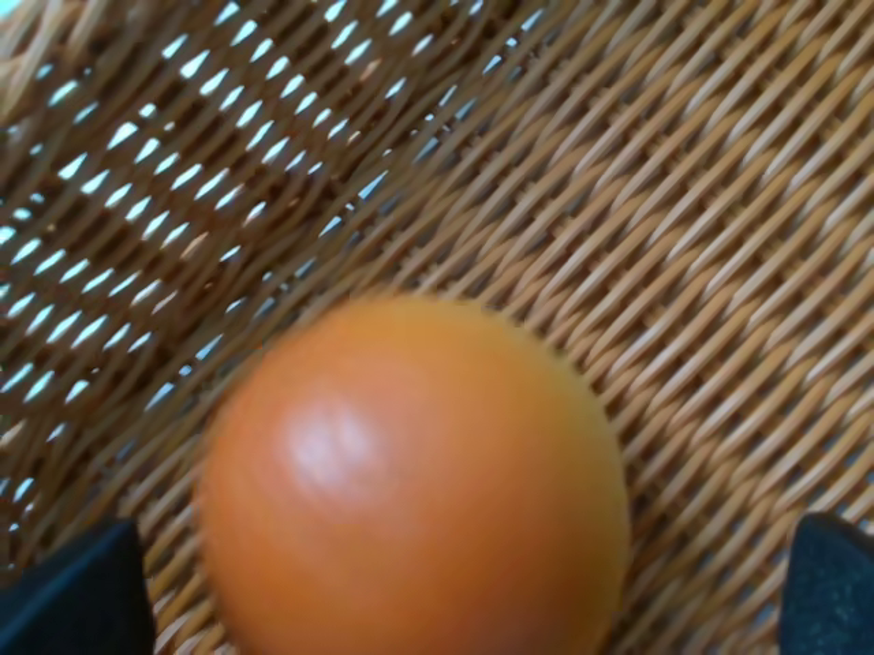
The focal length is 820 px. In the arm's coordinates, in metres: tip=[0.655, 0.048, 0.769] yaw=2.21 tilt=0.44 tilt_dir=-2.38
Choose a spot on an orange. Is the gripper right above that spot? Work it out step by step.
Orange: pixel (409, 478)
Going straight down, the gripper lands at: (466, 544)
Gap right in the picture ≈ -0.007 m
Gap up in the picture ≈ 0.010 m
Picture right, in the arm's axes = (cos(yaw), sin(yaw)) = (cos(2.21), sin(2.21)) = (-0.597, 0.803)
Picture up, in the arm's axes = (-sin(yaw), cos(yaw)) = (-0.803, -0.597)
Move = gap right * picture right + gap up * picture up = -0.007 * (-0.597, 0.803) + 0.010 * (-0.803, -0.597) = (-0.004, -0.012) m
Goal = tip + move = (0.655, 0.048) + (-0.004, -0.012) = (0.651, 0.036) m
Length of the move = sqrt((-0.004)^2 + (-0.012)^2) = 0.013 m
Lined up (within 0.02 m)? 0.013 < 0.02, so yes
